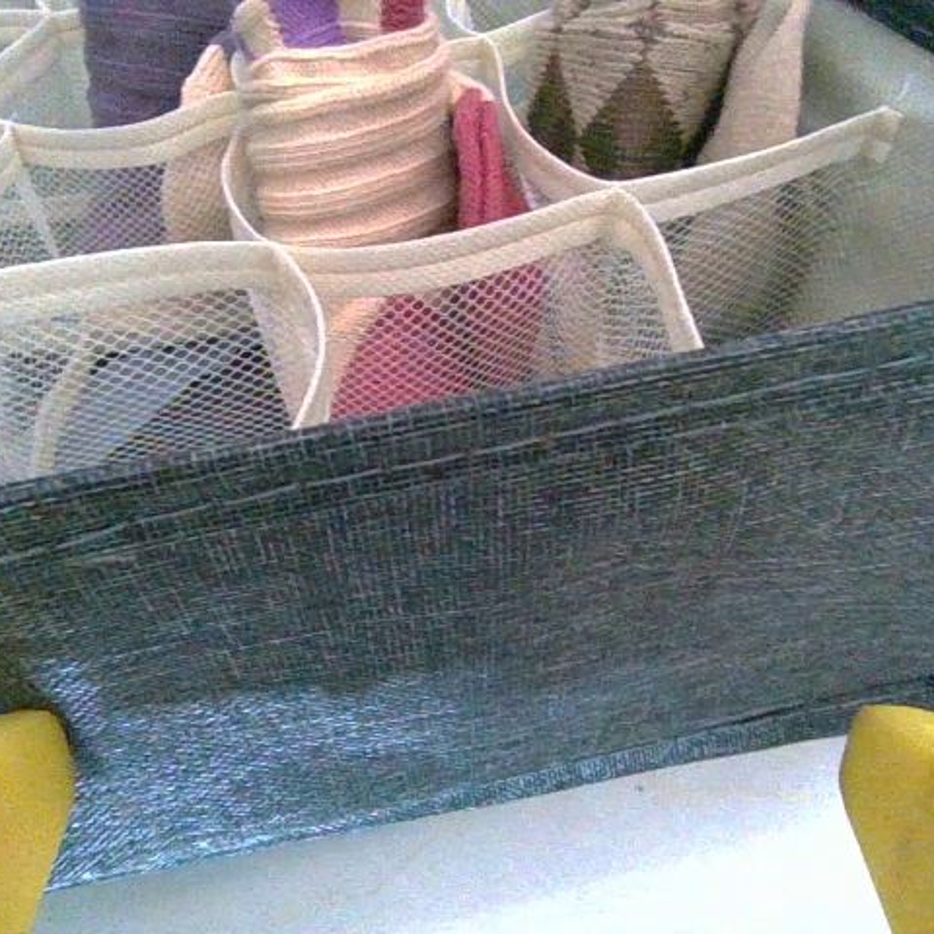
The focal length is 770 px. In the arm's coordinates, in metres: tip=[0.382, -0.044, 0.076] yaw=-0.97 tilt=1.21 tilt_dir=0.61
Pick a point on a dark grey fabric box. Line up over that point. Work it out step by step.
Dark grey fabric box: pixel (499, 565)
Going straight down, the gripper lands at: (471, 890)
Gap right in the picture ≈ 0.007 m
Gap up in the picture ≈ 0.014 m
Picture right, in the arm's axes = (cos(yaw), sin(yaw)) = (cos(-0.97), sin(-0.97)) = (0.565, -0.825)
Picture up, in the arm's axes = (-sin(yaw), cos(yaw)) = (0.825, 0.565)
Move = gap right * picture right + gap up * picture up = 0.007 * (0.565, -0.825) + 0.014 * (0.825, 0.565) = (0.016, 0.002) m
Goal = tip + move = (0.382, -0.044) + (0.016, 0.002) = (0.398, -0.042) m
Distance to move = sqrt(0.016^2 + 0.002^2) = 0.016 m
Already lined up (within 0.02 m)? 0.016 < 0.02, so yes
